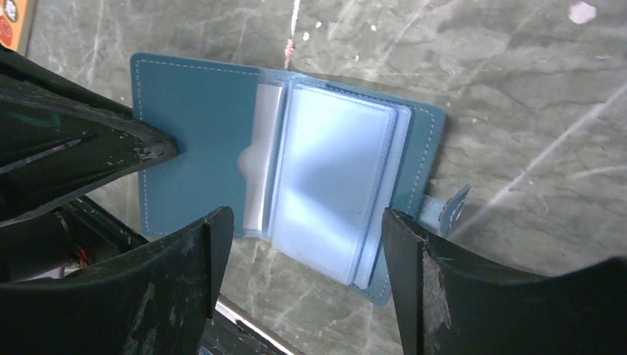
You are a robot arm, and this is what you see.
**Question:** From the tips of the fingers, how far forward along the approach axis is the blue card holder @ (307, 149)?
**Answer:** 1.4in

